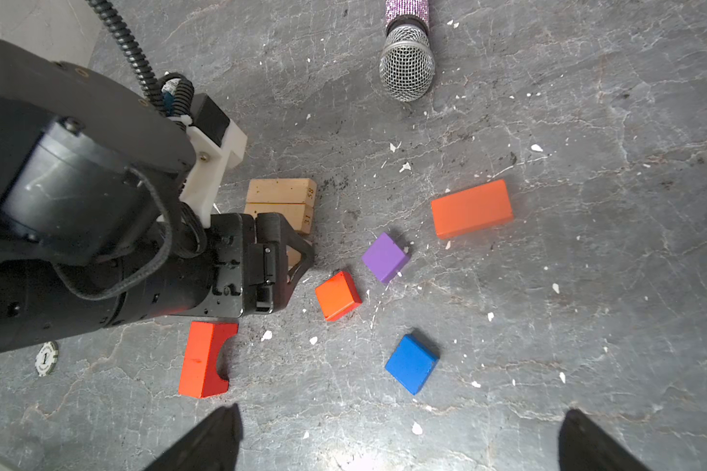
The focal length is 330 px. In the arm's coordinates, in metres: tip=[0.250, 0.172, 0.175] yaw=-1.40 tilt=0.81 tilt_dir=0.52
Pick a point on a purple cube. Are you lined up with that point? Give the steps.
Purple cube: pixel (384, 259)
Going straight down, the gripper lands at: (472, 370)
Offset right in the picture ≈ -0.064 m
Offset up in the picture ≈ 0.082 m
Picture right, in the arm's axes = (cos(yaw), sin(yaw)) = (cos(-1.40), sin(-1.40)) = (0.170, -0.985)
Picture up, in the arm's axes = (-sin(yaw), cos(yaw)) = (0.985, 0.170)
Move = offset right * picture right + offset up * picture up = -0.064 * (0.170, -0.985) + 0.082 * (0.985, 0.170) = (0.070, 0.077) m
New position = tip + move = (0.250, 0.172) + (0.070, 0.077) = (0.320, 0.249) m
Distance to move = sqrt(0.070^2 + 0.077^2) = 0.104 m
Lined up (within 0.02 m)? 0.104 >= 0.02, so no
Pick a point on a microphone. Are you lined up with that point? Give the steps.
Microphone: pixel (407, 60)
Going straight down, the gripper lands at: (472, 370)
Offset right in the picture ≈ -0.031 m
Offset up in the picture ≈ 0.232 m
Picture right, in the arm's axes = (cos(yaw), sin(yaw)) = (cos(-1.40), sin(-1.40)) = (0.170, -0.985)
Picture up, in the arm's axes = (-sin(yaw), cos(yaw)) = (0.985, 0.170)
Move = offset right * picture right + offset up * picture up = -0.031 * (0.170, -0.985) + 0.232 * (0.985, 0.170) = (0.223, 0.070) m
New position = tip + move = (0.250, 0.172) + (0.223, 0.070) = (0.473, 0.242) m
Distance to move = sqrt(0.223^2 + 0.070^2) = 0.234 m
Lined up (within 0.02 m)? 0.234 >= 0.02, so no
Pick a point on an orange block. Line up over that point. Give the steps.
Orange block: pixel (478, 208)
Going straight down, the gripper lands at: (472, 370)
Offset right in the picture ≈ 0.015 m
Offset up in the picture ≈ 0.112 m
Picture right, in the arm's axes = (cos(yaw), sin(yaw)) = (cos(-1.40), sin(-1.40)) = (0.170, -0.985)
Picture up, in the arm's axes = (-sin(yaw), cos(yaw)) = (0.985, 0.170)
Move = offset right * picture right + offset up * picture up = 0.015 * (0.170, -0.985) + 0.112 * (0.985, 0.170) = (0.113, 0.004) m
New position = tip + move = (0.250, 0.172) + (0.113, 0.004) = (0.363, 0.176) m
Distance to move = sqrt(0.113^2 + 0.004^2) = 0.113 m
Lined up before the move (within 0.02 m)? 0.113 >= 0.02, so no
